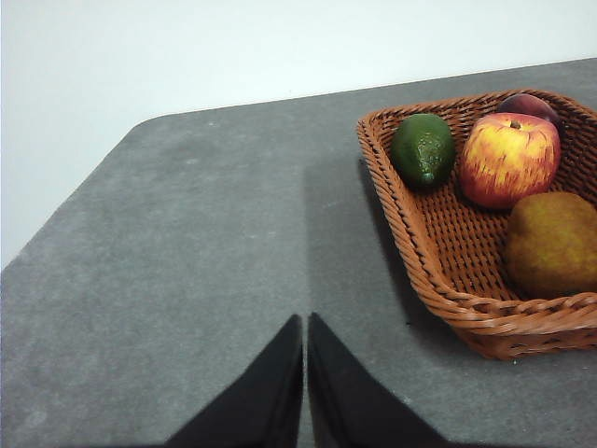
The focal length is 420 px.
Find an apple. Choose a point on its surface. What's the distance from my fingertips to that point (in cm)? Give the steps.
Where the fingertips would meet: at (309, 326), depth ≈ 12.3 cm
Apple: at (508, 159), depth ≈ 30.3 cm
Ahead = object depth - fingertip depth = 30.3 - 12.3 = 18.0 cm
Right of the fingertips ≈ 14.3 cm
Down from the fingertips ≈ -7.6 cm
Distance = √(ahead² + right² + down²) = √(18.0² + 14.3² + (-7.6)²) = 24.2 cm
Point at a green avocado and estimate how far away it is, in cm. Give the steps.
Position in the image: (422, 150)
Opposite edges: (406, 117), (440, 184)
Apparent size = √((440 - 406)² + (184 - 117)²) = 75 px
Physical size ≈ 6.9 cm
Distance from the camera = focal length × physical size / apparent size = 420 × 6.9 / 75 = 38.6 cm
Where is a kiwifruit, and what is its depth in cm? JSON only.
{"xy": [552, 243], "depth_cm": 23.8}
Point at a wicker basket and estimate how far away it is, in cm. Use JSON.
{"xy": [420, 243], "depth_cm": 23.5}
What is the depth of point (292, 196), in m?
0.427
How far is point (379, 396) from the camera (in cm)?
7.9
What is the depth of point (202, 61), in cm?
66.2
